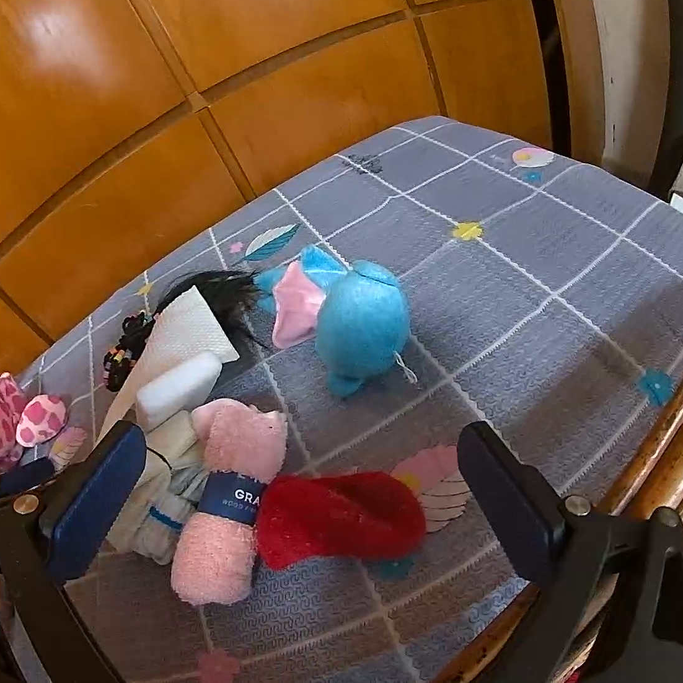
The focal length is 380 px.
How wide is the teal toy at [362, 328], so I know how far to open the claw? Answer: Close to 0.06 m.
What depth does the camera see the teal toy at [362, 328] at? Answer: Roughly 0.23 m.
